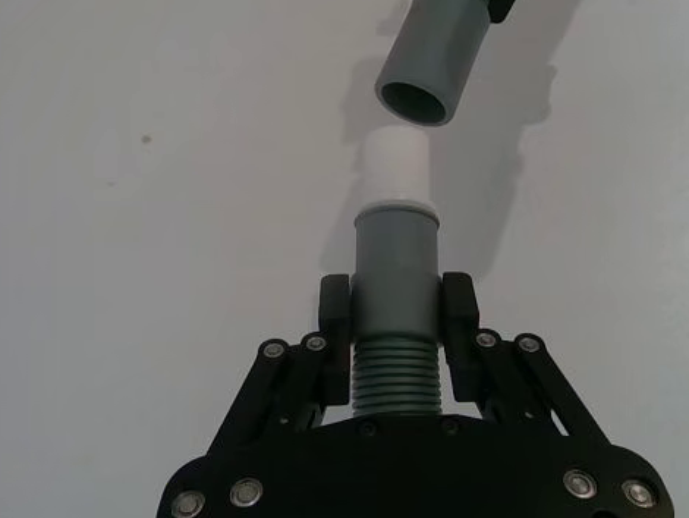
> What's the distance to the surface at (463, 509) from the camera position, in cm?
Approximately 9.3 cm.
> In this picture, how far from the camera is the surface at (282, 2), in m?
Approximately 0.366 m.
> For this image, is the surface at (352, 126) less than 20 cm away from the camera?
No.
